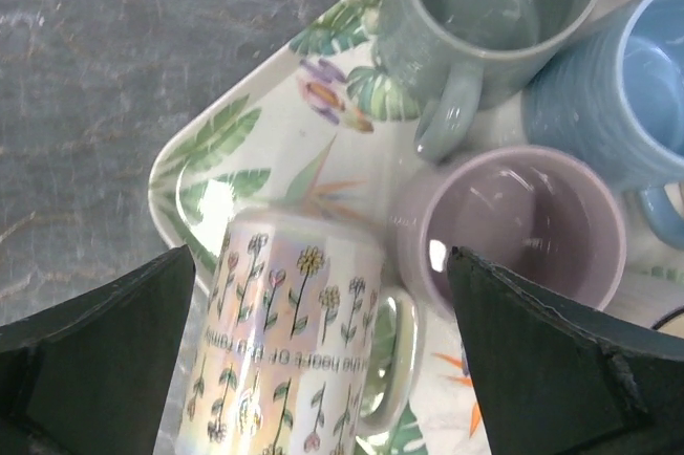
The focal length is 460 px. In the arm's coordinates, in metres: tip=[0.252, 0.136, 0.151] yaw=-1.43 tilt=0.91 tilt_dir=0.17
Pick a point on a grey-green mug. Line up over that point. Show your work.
Grey-green mug: at (482, 14)
Going straight down, the gripper lands at: (325, 245)
Offset right in the image ≈ 0.093 m
Offset up in the image ≈ 0.136 m
Image right, in the arm's axes = (cos(yaw), sin(yaw)) = (cos(-1.43), sin(-1.43)) = (0.140, -0.990)
Image up, in the arm's axes = (-sin(yaw), cos(yaw)) = (0.990, 0.140)
Move = offset right * image right + offset up * image up = 0.093 * (0.140, -0.990) + 0.136 * (0.990, 0.140) = (0.148, -0.073) m
Target = tip + move = (0.252, 0.136) + (0.148, -0.073) = (0.400, 0.063) m
Distance to move = sqrt(0.148^2 + (-0.073)^2) = 0.165 m
Already lined up (within 0.02 m)? 0.165 >= 0.02, so no
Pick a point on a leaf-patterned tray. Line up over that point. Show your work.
Leaf-patterned tray: at (299, 141)
Going straight down, the gripper lands at: (325, 245)
Offset right in the image ≈ -0.019 m
Offset up in the image ≈ 0.061 m
Image right, in the arm's axes = (cos(yaw), sin(yaw)) = (cos(-1.43), sin(-1.43)) = (0.140, -0.990)
Image up, in the arm's axes = (-sin(yaw), cos(yaw)) = (0.990, 0.140)
Move = offset right * image right + offset up * image up = -0.019 * (0.140, -0.990) + 0.061 * (0.990, 0.140) = (0.058, 0.027) m
Target = tip + move = (0.252, 0.136) + (0.058, 0.027) = (0.310, 0.163) m
Distance to move = sqrt(0.058^2 + 0.027^2) = 0.064 m
Already lined up (within 0.02 m)? 0.064 >= 0.02, so no
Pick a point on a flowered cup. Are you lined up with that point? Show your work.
Flowered cup: at (299, 295)
Going straight down, the gripper lands at: (325, 245)
Offset right in the image ≈ -0.011 m
Offset up in the image ≈ -0.022 m
Image right, in the arm's axes = (cos(yaw), sin(yaw)) = (cos(-1.43), sin(-1.43)) = (0.140, -0.990)
Image up, in the arm's axes = (-sin(yaw), cos(yaw)) = (0.990, 0.140)
Move = offset right * image right + offset up * image up = -0.011 * (0.140, -0.990) + (-0.022) * (0.990, 0.140) = (-0.023, 0.008) m
Target = tip + move = (0.252, 0.136) + (-0.023, 0.008) = (0.229, 0.144) m
Distance to move = sqrt((-0.023)^2 + 0.008^2) = 0.024 m
Lined up (within 0.02 m)? 0.024 >= 0.02, so no
